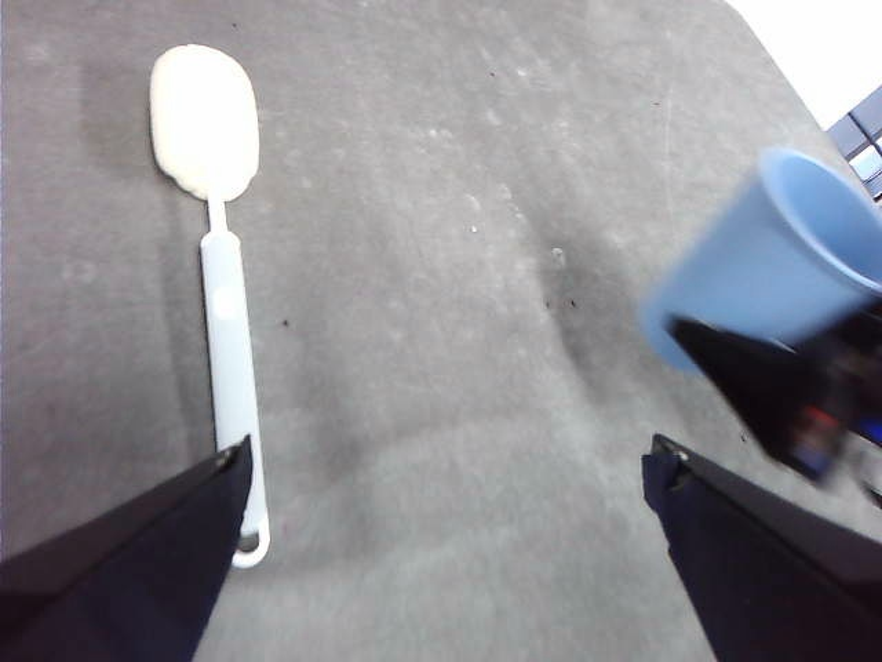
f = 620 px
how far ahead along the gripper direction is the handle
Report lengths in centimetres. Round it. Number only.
14
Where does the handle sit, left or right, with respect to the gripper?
left
